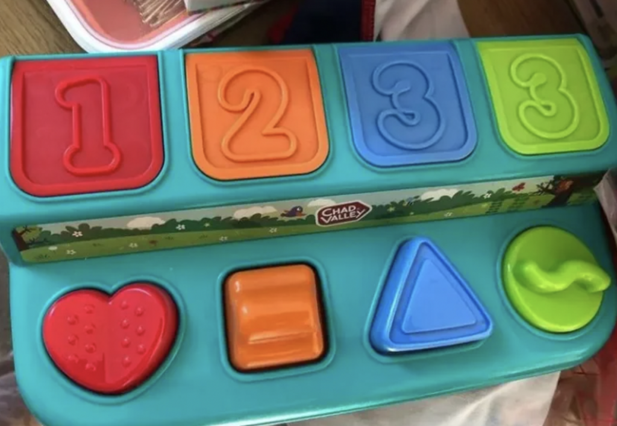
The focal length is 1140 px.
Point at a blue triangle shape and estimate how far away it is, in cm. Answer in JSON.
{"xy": [426, 303], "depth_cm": 50.6}
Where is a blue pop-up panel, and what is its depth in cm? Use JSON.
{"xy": [408, 103], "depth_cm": 52.0}
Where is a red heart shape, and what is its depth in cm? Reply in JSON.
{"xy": [110, 335], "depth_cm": 49.2}
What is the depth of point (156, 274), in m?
0.51
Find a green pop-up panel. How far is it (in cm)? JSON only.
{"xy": [544, 95], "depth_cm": 53.4}
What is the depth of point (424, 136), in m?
0.52
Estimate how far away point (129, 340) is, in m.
0.49
